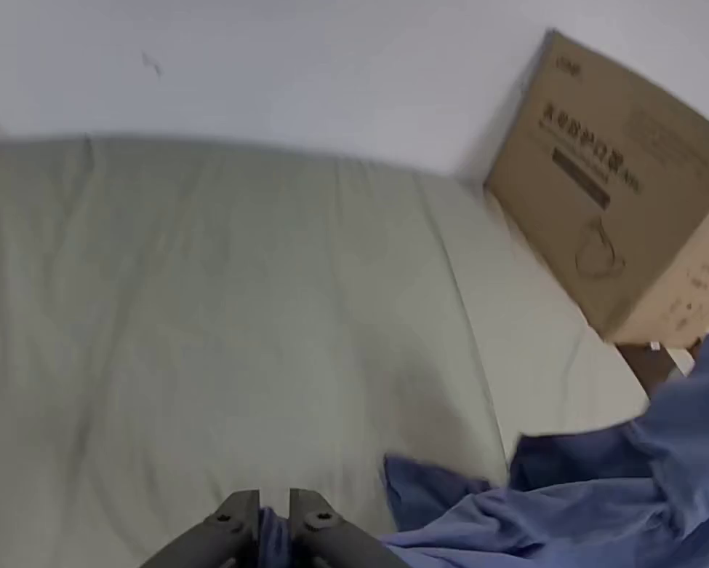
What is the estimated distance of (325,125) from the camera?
3.141ft

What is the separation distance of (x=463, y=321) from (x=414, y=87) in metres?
0.61

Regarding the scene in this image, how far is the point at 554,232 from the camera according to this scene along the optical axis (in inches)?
37.55

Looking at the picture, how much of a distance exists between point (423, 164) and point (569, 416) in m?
0.76

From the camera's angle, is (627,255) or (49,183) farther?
(627,255)

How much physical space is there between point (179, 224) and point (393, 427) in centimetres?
44.2

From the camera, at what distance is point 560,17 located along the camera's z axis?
0.89 metres

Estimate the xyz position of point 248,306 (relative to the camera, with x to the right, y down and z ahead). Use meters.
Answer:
(-0.139, 0.028, 0.531)

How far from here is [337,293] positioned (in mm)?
606

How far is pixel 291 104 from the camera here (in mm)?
896

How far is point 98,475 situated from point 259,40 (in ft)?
2.78

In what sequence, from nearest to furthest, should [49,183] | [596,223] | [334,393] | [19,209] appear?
[334,393] → [19,209] → [49,183] → [596,223]

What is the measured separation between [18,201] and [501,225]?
3.436 feet

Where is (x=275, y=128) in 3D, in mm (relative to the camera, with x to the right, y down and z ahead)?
(-173, -369, 924)

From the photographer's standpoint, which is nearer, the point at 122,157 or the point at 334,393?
the point at 334,393

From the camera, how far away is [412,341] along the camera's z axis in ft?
1.91

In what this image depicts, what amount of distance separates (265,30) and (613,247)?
2.803ft

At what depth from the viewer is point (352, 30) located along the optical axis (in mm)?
818

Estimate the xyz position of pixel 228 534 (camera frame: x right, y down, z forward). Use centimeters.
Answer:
(-2.6, 5.6, 7.7)

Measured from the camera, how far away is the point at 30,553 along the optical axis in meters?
0.23

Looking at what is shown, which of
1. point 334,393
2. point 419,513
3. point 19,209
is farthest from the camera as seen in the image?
point 19,209

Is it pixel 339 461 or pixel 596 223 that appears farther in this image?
pixel 596 223

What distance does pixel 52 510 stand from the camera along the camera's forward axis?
26.2cm
